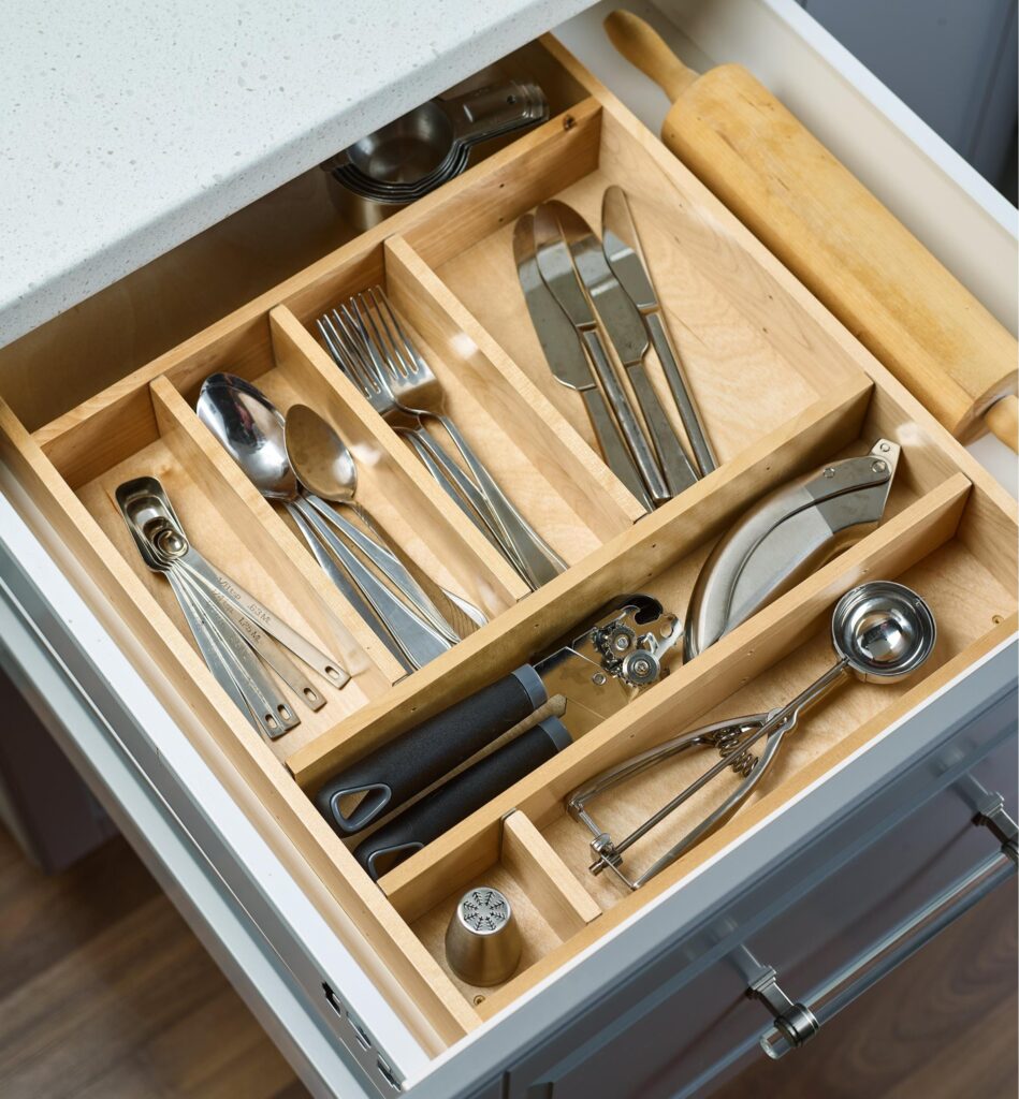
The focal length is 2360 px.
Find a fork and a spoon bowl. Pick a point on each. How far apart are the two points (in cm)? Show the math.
Fork: pixel (431, 406), depth: about 127.8 cm
Spoon bowl: pixel (248, 433), depth: about 124.7 cm
Offset in the image plane: about 9.7 cm
Depth offset = 127.8 - 124.7 = 3.1 cm
Straight-line distance = sqrt(offset in the image plane^2 + depth offset^2) = sqrt(9.7^2 + 3.1^2) = 10.2 cm
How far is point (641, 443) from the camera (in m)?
1.253
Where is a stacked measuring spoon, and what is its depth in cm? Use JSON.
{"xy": [227, 618], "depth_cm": 121.0}
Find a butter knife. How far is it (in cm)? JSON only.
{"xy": [592, 338], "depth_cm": 129.2}
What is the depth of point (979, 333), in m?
1.223
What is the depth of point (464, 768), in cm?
117.6
